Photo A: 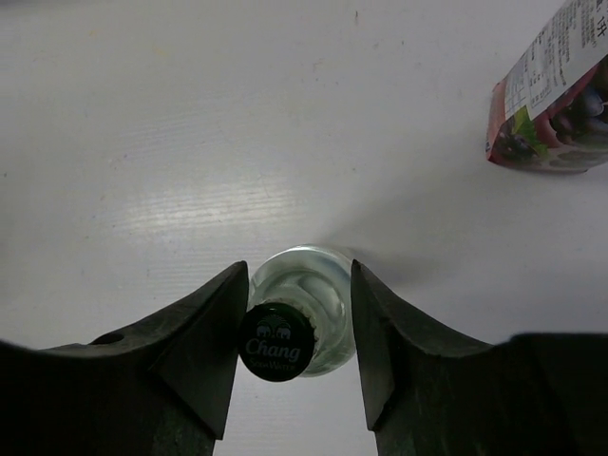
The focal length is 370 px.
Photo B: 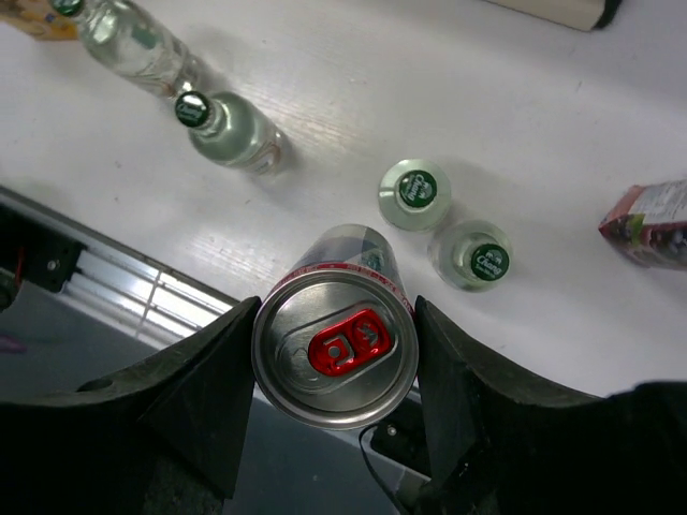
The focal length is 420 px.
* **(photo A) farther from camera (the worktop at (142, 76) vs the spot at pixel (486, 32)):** the worktop at (142, 76)
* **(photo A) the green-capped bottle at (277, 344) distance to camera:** 124 millimeters
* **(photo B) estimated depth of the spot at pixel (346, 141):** 469 millimeters
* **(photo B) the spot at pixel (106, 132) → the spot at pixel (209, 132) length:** 249 millimeters
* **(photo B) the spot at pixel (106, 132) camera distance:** 497 millimeters
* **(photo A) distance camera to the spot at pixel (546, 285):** 266 millimeters
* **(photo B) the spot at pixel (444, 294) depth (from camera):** 471 millimeters
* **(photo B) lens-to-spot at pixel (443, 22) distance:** 451 millimeters
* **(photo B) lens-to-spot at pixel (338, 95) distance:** 467 millimeters
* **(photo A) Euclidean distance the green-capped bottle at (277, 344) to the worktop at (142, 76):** 298 millimeters
